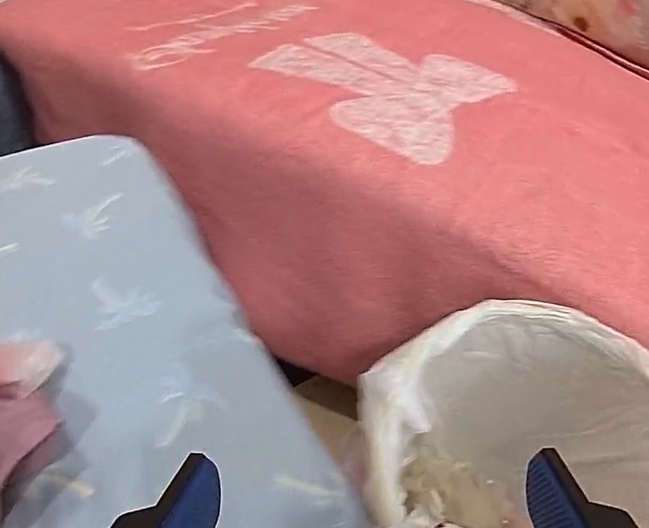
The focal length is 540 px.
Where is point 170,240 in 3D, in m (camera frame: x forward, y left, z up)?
(0.368, 0.109, 0.018)

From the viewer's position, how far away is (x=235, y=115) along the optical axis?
1.431 feet

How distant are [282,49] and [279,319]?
0.917 feet

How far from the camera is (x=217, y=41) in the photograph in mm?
523

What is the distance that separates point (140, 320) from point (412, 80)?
37.2cm

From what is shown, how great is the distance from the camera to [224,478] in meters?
0.25

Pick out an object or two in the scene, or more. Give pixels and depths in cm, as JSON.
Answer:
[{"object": "worktop", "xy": [155, 307], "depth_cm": 32.0}, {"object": "pink bed", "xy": [537, 203], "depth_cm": 40.9}, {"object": "bin", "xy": [594, 402], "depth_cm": 36.5}]

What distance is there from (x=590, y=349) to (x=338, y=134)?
25.6cm

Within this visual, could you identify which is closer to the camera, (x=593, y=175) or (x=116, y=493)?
(x=116, y=493)

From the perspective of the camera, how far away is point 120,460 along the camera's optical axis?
24.4 cm

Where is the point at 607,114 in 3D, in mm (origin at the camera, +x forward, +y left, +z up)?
(587, -350, 198)

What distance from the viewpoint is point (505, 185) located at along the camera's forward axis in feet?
1.37

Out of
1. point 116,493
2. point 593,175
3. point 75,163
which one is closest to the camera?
point 116,493

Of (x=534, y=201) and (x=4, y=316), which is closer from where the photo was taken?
(x=4, y=316)

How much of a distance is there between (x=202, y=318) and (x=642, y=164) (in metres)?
0.49

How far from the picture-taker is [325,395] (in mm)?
549

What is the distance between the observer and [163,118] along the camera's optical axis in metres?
0.47

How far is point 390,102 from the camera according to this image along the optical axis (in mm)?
479
